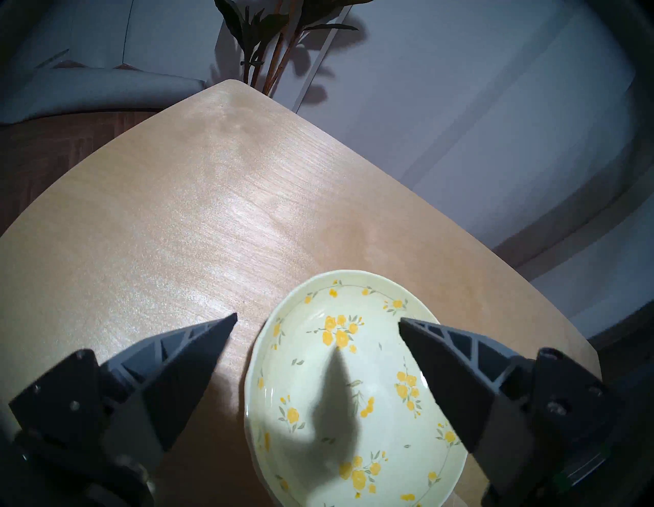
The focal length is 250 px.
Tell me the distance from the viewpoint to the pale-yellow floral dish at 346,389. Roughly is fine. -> around 0.17 metres
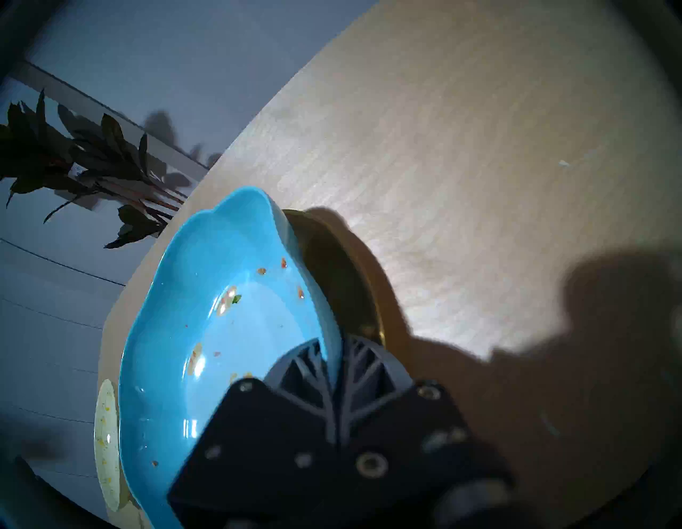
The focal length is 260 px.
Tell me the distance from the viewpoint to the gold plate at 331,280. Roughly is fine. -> around 0.14 metres
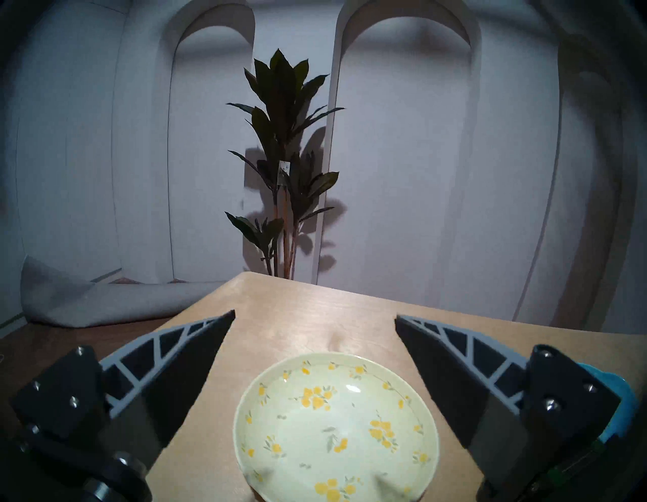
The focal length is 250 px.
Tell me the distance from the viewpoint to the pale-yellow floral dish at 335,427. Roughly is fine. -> around 0.22 metres
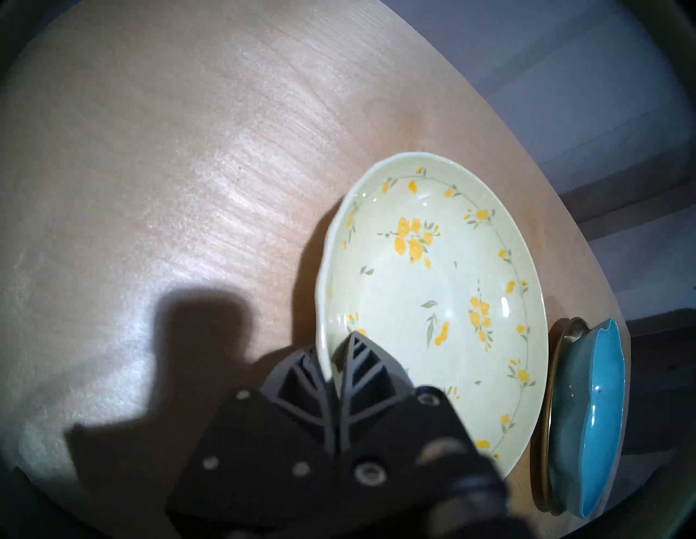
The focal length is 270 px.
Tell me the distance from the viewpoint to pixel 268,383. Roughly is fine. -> around 0.08 metres
